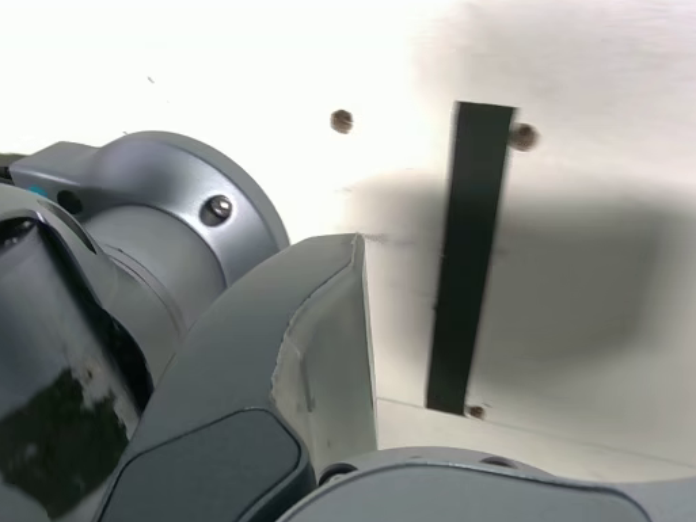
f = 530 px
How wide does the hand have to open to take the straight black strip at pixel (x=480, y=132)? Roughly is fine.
2 cm

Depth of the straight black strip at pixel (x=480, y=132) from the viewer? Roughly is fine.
18 cm

